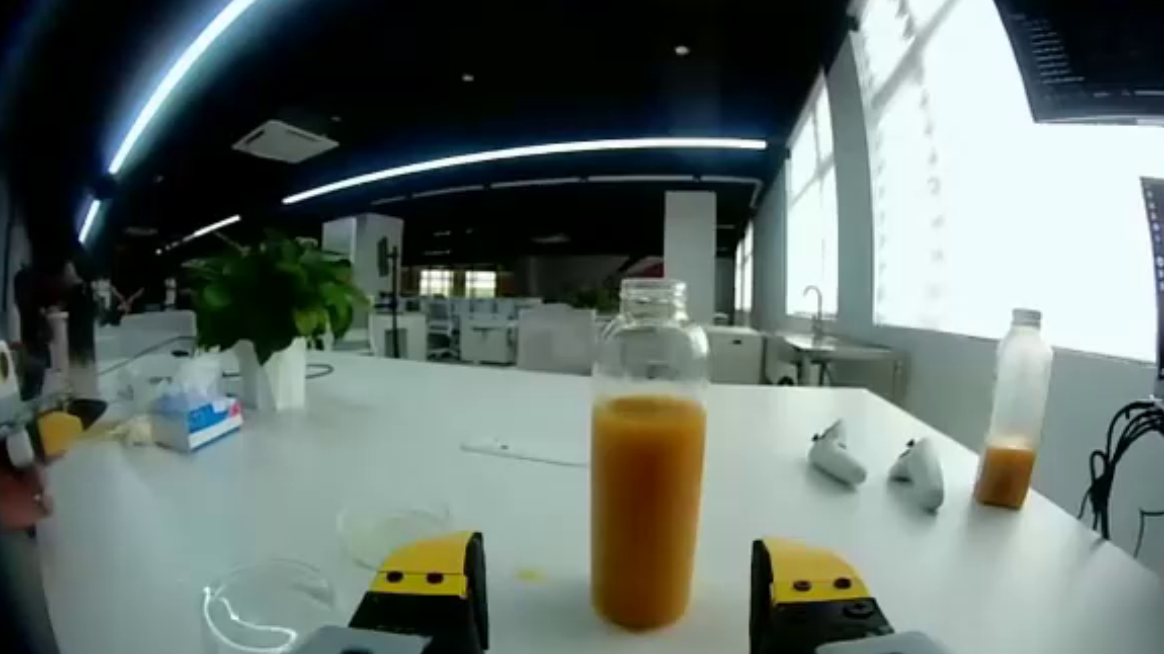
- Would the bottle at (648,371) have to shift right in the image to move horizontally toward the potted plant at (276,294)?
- No.
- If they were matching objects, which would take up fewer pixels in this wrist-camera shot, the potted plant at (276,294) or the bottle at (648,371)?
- The potted plant.
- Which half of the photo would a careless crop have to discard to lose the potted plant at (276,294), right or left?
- Left.
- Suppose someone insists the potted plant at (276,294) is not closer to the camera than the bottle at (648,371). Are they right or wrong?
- Right.
